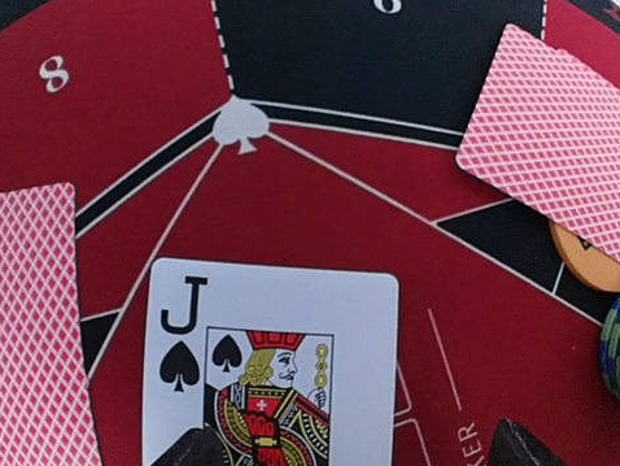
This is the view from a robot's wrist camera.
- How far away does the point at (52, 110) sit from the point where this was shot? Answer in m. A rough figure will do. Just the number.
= 0.11
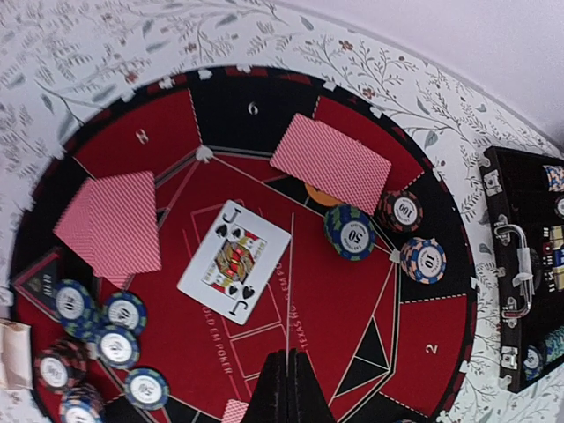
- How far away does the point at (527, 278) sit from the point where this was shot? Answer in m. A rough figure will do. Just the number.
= 0.23
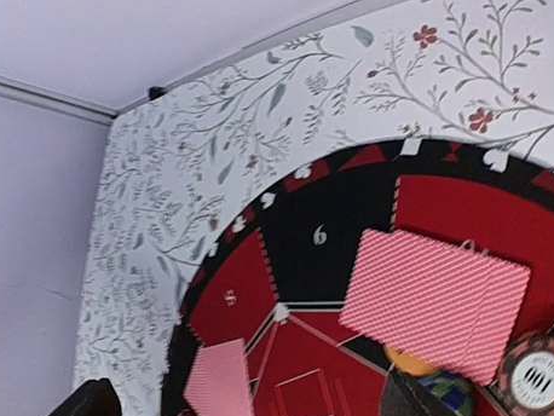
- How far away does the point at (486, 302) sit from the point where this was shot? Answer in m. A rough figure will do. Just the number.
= 0.19
